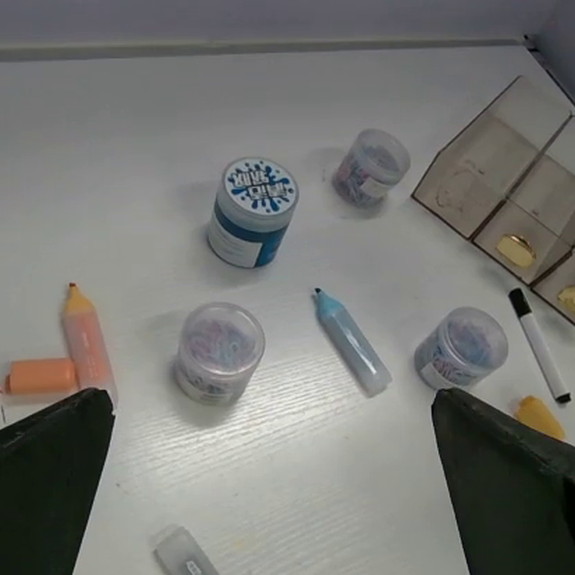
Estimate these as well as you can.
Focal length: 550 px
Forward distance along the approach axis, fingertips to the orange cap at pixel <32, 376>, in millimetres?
127 mm
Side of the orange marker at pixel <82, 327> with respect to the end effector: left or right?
left
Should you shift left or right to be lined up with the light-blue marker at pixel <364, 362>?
right
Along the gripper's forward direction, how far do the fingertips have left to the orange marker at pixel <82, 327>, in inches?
6.7 in
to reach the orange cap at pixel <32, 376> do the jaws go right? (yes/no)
no
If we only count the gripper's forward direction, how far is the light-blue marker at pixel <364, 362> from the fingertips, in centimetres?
18.7 cm
